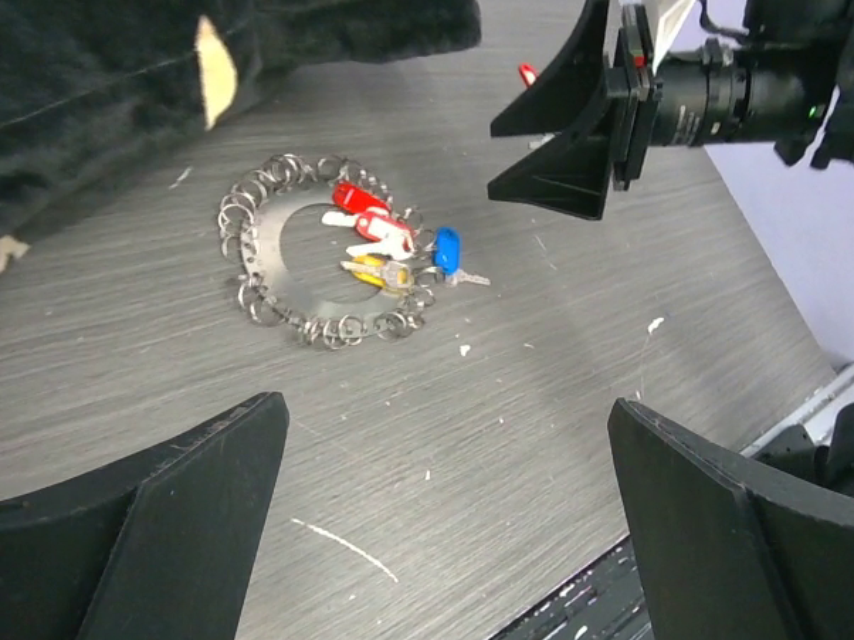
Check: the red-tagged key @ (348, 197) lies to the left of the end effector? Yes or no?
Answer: yes
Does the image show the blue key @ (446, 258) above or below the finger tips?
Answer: In the image, the blue key @ (446, 258) is above the finger tips.
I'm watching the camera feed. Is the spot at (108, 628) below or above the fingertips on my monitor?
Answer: In the shot, the spot at (108, 628) is below the fingertips.
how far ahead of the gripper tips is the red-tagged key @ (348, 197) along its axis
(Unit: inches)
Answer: 11.3 in ahead.
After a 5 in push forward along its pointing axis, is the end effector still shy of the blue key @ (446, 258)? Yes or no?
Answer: yes
